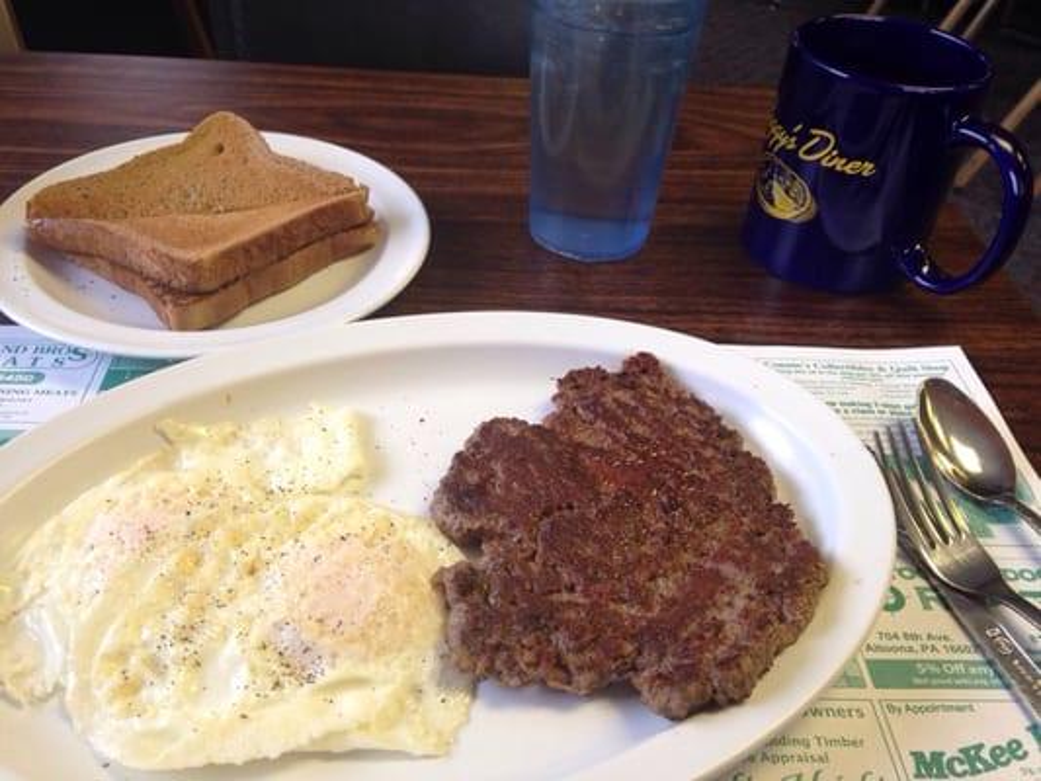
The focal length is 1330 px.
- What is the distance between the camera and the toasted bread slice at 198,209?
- 53.6 centimeters
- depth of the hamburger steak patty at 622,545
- 40.3 centimeters
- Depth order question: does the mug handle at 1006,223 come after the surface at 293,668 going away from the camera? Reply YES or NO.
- YES
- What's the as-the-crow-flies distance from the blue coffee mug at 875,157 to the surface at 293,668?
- 27.4 centimeters
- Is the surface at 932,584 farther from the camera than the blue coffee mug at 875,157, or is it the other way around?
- The blue coffee mug at 875,157
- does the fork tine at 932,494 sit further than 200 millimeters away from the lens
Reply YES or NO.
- YES
